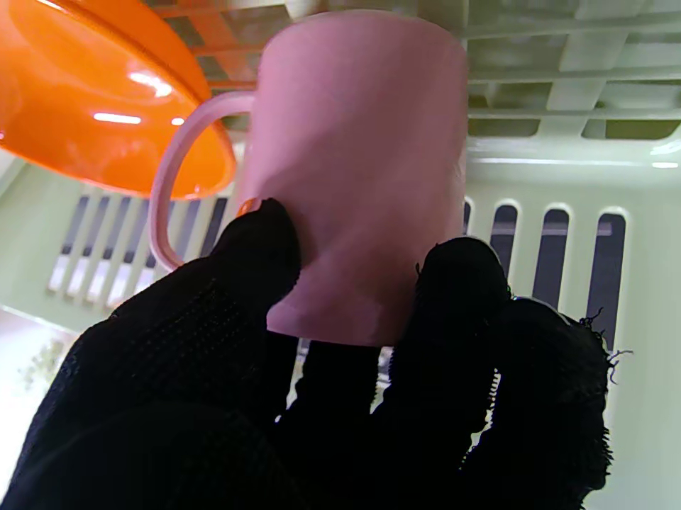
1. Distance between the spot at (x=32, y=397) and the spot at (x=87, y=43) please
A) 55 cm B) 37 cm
A) 55 cm
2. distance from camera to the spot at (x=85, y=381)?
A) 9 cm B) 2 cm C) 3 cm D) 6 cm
D) 6 cm
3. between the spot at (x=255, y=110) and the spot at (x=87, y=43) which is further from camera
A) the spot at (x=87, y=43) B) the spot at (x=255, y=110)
A) the spot at (x=87, y=43)
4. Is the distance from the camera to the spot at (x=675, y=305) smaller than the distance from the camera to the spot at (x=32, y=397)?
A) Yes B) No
A) Yes
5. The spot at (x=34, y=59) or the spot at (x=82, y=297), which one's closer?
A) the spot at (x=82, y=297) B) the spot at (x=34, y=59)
B) the spot at (x=34, y=59)
